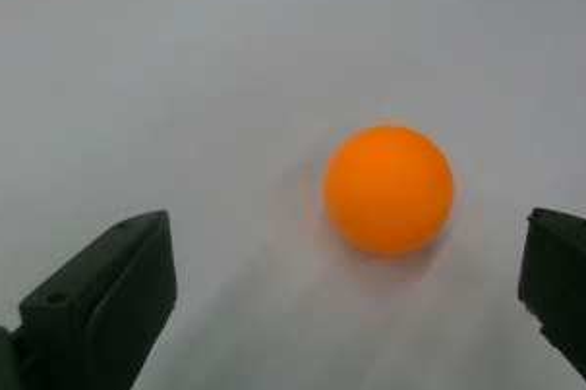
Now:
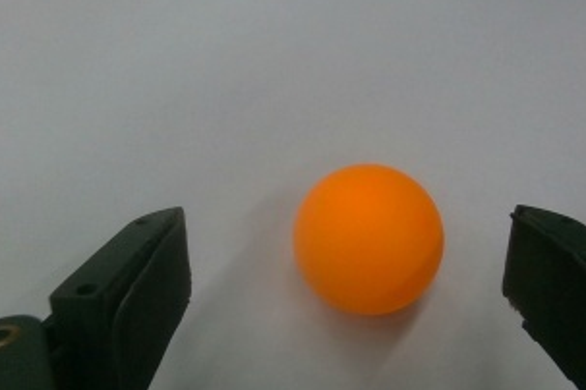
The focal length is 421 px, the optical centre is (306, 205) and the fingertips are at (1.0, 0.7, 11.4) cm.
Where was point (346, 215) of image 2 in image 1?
[370, 168]
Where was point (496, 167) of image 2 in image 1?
[501, 137]
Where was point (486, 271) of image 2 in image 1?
[492, 224]
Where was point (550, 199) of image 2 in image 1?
[552, 167]
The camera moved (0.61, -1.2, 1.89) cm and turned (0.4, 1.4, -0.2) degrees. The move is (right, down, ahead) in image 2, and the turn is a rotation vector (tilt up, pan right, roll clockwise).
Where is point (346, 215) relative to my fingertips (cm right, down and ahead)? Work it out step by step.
In image 1: (370, 168)
Lens distortion: small
Without the rotation = (370, 168) rotated by (-0.4, -1.4, 0.2) degrees = (360, 171)
Shift in y = 171 - 215 = -44 px
Pixels from centre = 171 - 205 = -34 px
Depth = (focal length * move down - pixels from centre * move ahead) / shift = (421 * (-1.2) - (-34) * 1.89) / (-44) = (-505.2 - (-64.26)) / (-44) = -440.94 / (-44) = 10.0 cm
Right of the camera = (x - centre x) * depth / focal length = (346 - 306) * 10.0 / 421 = 1.0 cm
Down from the camera = (y - centre y) * depth / focal length = (215 - 205) * 10.0 / 421 = 0.2 cm
Offset = (right, down, depth) - fingertips = (1.0, 0.2, 10.0) - (1.0, 0.7, 11.4) = (0.0, -0.5, -1.4) cm
Between the fingers? yes
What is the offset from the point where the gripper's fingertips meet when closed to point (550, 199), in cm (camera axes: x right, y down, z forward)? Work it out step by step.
In image 1: (552, 167)
Lens distortion: small
Without the rotation = (552, 167) rotated by (-0.4, -1.4, 0.2) degrees = (538, 171)
Shift in y = 171 - 199 = -28 px
Pixels from centre = 171 - 205 = -34 px
Depth = (focal length * move down - pixels from centre * move ahead) / shift = (421 * (-1.2) - (-34) * 1.89) / (-28) = (-505.2 - (-64.26)) / (-28) = -440.94 / (-28) = 15.7 cm
Right of the camera = (x - centre x) * depth / focal length = (550 - 306) * 15.7 / 421 = 9.1 cm
Down from the camera = (y - centre y) * depth / focal length = (199 - 205) * 15.7 / 421 = -0.2 cm
Offset = (right, down, depth) - fingertips = (9.1, -0.2, 15.7) - (1.0, 0.7, 11.4) = (8.1, -0.9, 4.3) cm
Between the fingers? no
